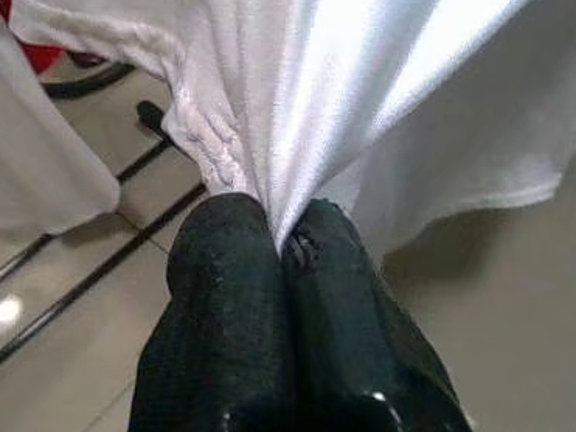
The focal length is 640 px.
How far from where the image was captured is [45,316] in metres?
0.937

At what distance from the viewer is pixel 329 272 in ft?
0.240

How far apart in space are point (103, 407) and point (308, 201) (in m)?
0.864

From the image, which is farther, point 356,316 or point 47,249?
point 47,249

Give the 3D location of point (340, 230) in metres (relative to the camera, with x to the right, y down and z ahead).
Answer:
(0.006, 0.002, 0.078)

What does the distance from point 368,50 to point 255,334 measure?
4.0 cm

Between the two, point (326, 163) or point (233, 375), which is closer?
point (233, 375)

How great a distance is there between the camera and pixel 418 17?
87 mm

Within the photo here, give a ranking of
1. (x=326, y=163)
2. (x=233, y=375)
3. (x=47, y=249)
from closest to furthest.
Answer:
1. (x=233, y=375)
2. (x=326, y=163)
3. (x=47, y=249)

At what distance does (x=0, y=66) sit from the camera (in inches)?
26.15

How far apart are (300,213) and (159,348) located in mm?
24

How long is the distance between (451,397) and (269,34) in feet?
0.162

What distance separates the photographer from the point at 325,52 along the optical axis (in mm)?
81

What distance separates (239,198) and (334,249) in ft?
0.044

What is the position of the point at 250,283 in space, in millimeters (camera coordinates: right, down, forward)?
(-4, 7, 68)

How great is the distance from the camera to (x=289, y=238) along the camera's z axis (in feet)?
0.258

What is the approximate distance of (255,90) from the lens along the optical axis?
8.5 cm

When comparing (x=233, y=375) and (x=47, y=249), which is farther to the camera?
(x=47, y=249)

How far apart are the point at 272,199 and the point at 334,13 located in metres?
0.025

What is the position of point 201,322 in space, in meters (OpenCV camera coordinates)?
(-0.009, 0.011, 0.065)

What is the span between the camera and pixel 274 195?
8.1 centimetres

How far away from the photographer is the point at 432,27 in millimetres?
90

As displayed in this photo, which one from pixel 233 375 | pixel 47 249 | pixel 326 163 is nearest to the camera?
pixel 233 375
